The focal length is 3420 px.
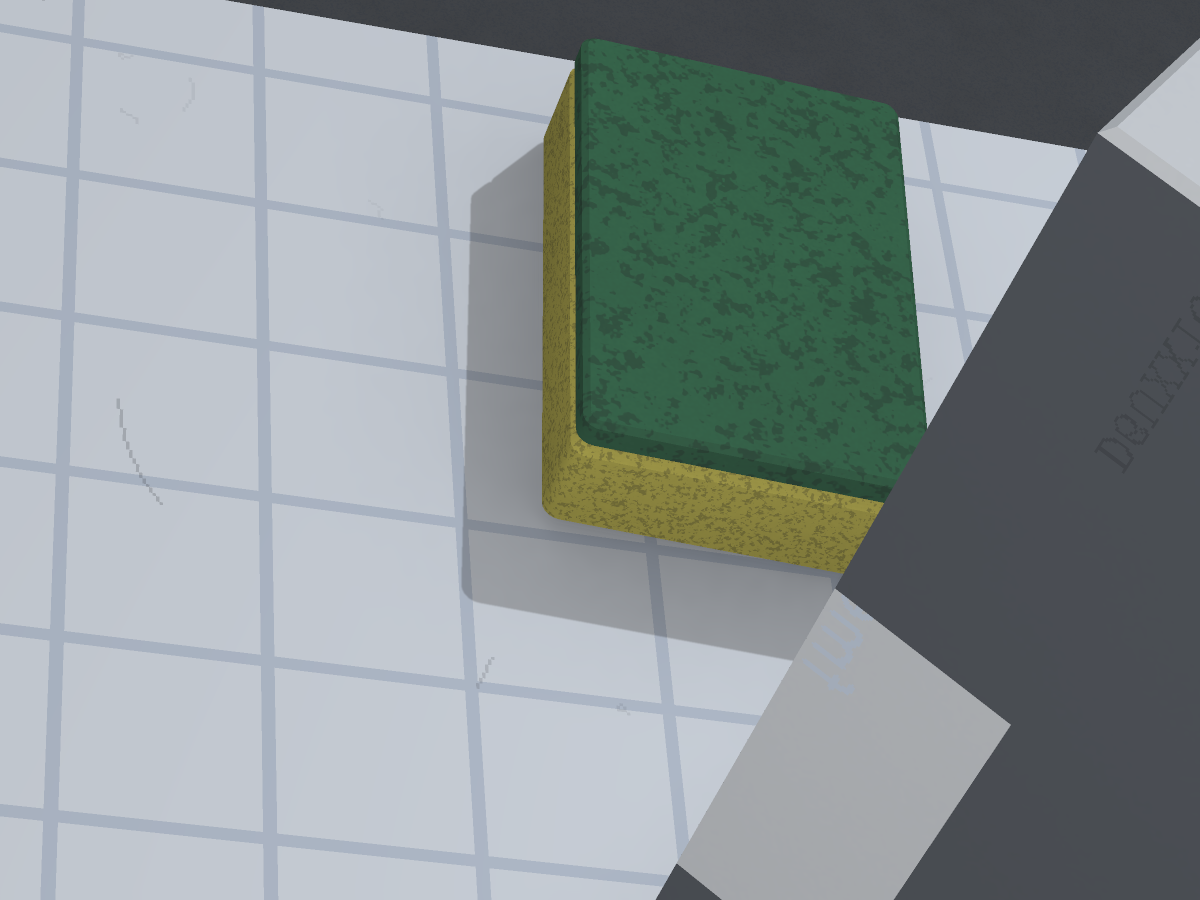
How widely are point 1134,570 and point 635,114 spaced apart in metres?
0.35

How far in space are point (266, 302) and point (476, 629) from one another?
0.236 ft

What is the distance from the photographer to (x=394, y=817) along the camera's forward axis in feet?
1.69

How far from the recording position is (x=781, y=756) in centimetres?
28.3

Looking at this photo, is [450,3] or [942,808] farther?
[450,3]

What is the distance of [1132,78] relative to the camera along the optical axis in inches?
67.64

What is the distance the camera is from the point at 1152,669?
25.4 cm

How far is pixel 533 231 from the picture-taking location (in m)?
0.60

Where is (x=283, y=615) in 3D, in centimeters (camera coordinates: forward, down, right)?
(53.4, 2.6, -4.9)

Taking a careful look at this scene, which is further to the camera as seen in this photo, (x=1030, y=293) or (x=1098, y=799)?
(x=1098, y=799)

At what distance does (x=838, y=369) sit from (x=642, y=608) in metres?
0.05

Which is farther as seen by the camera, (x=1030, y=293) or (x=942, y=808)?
(x=942, y=808)

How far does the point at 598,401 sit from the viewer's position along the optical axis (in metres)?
0.55

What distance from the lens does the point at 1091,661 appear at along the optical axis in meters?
0.26

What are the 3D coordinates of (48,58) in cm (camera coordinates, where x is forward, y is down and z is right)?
(59.7, -6.8, -9.6)

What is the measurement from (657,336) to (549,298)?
0.109 ft

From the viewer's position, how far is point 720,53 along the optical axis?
163.5 centimetres
